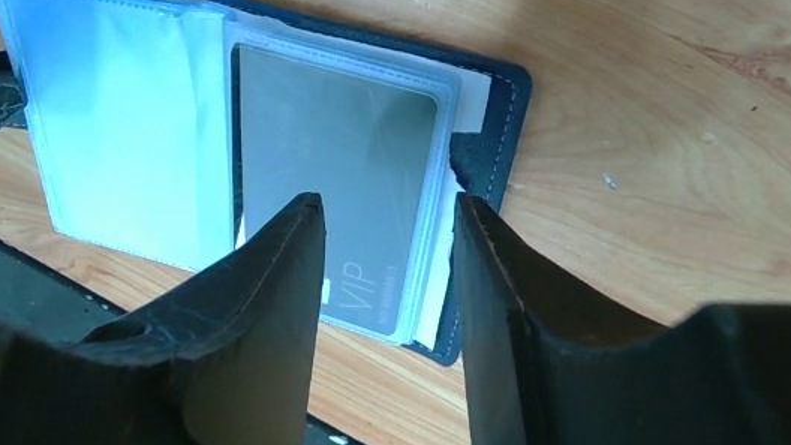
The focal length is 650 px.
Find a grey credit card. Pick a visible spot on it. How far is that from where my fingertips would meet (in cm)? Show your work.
Where the fingertips would meet: at (361, 209), depth: about 14.9 cm
Grey credit card: at (334, 141), depth: about 16.9 cm
Forward = object depth - fingertip depth = 16.9 - 14.9 = 2.0 cm
Right of the fingertips: about -0.8 cm
Down from the fingertips: about -1.5 cm
Total distance = sqrt(forward^2 + right^2 + down^2) = sqrt(2.0^2 + (-0.8)^2 + (-1.5)^2) = 2.6 cm
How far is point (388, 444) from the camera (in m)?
0.246
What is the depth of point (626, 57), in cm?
13.8
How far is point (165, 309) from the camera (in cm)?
8.2
